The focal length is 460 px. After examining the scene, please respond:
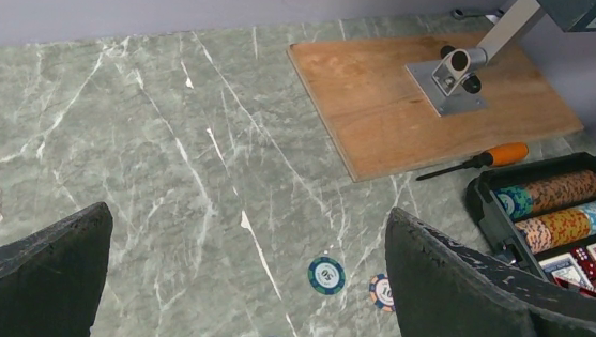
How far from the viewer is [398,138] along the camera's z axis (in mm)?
611

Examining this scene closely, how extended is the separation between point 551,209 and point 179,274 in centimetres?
46.5

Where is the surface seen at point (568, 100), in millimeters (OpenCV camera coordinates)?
(464, -118, 820)

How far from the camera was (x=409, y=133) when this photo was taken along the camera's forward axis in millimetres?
622

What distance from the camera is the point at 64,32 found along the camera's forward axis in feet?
1.725

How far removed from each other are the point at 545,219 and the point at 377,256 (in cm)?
21.7

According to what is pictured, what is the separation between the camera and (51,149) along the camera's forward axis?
456 millimetres

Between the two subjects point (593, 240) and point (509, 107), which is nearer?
point (593, 240)

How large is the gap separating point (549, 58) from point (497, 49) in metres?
0.260

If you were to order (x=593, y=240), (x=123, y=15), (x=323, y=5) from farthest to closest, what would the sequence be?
(x=323, y=5) > (x=593, y=240) > (x=123, y=15)

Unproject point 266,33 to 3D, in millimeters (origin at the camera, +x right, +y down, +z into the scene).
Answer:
(-45, -193, 656)

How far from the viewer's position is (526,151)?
2.164 ft

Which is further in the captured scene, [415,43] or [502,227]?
[415,43]

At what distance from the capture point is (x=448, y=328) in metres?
0.099

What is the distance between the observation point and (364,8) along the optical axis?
28.76 inches

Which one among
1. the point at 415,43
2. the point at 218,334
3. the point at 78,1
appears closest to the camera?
the point at 218,334

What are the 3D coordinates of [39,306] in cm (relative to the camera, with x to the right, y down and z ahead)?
(-5.7, 3.0, 9.7)

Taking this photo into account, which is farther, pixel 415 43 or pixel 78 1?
pixel 415 43

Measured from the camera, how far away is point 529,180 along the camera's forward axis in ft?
1.986

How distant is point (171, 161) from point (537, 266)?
0.411 metres

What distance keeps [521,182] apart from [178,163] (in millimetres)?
424

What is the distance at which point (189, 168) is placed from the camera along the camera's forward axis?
0.497 meters

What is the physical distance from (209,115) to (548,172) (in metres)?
0.444
